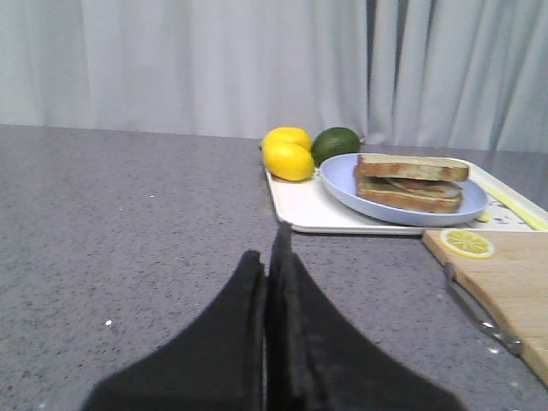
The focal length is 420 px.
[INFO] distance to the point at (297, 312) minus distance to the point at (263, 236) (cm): -39
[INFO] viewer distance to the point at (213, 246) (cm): 45
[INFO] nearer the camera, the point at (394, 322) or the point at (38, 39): point at (394, 322)
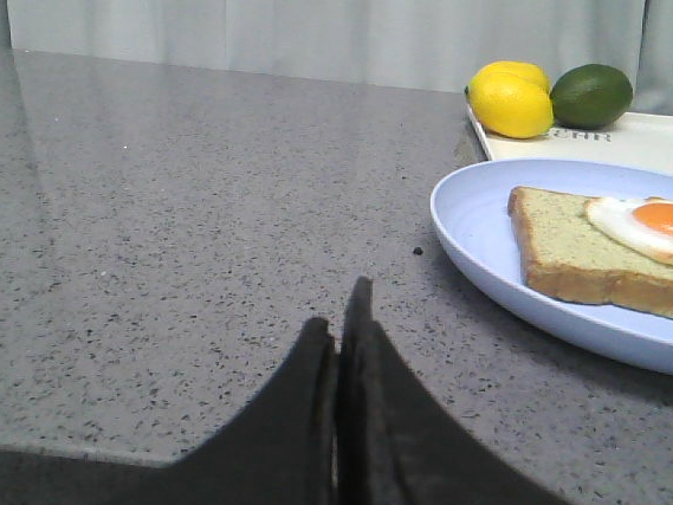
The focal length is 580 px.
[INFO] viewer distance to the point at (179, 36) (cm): 74
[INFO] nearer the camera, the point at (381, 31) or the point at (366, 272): point at (366, 272)
